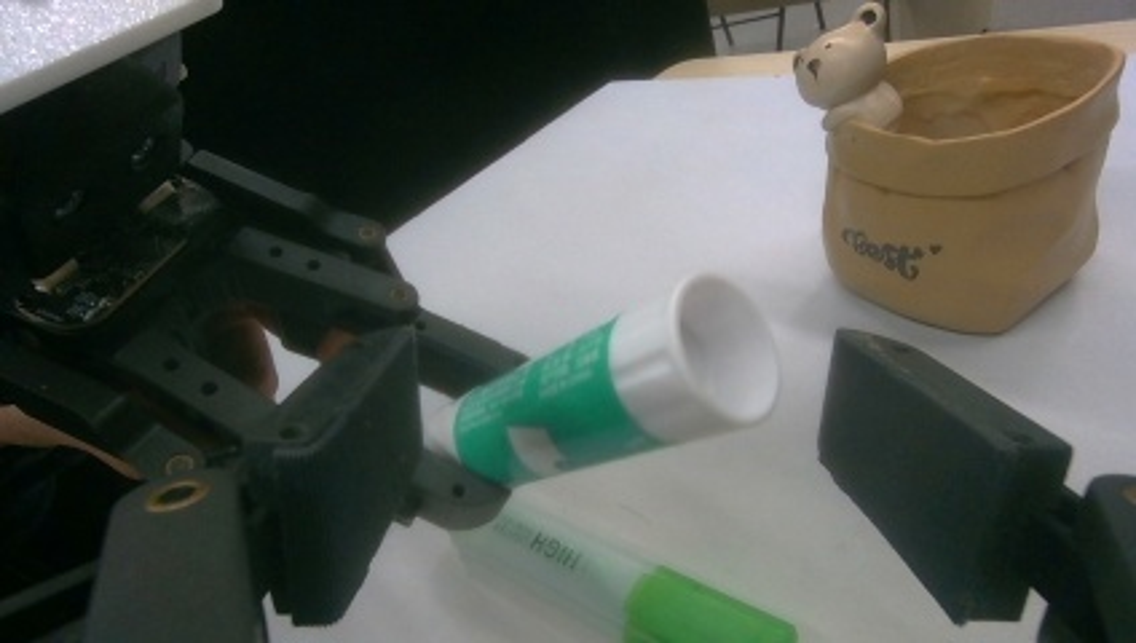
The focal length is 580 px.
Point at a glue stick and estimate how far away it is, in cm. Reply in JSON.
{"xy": [665, 379], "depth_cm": 8.6}
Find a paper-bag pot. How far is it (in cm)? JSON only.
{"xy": [960, 194], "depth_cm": 17.0}
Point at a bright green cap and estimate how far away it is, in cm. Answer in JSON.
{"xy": [679, 612], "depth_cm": 15.5}
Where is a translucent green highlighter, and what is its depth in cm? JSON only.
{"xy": [636, 598], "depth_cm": 16.2}
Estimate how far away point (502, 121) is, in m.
1.01
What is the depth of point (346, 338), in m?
0.17
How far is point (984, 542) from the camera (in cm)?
6.8
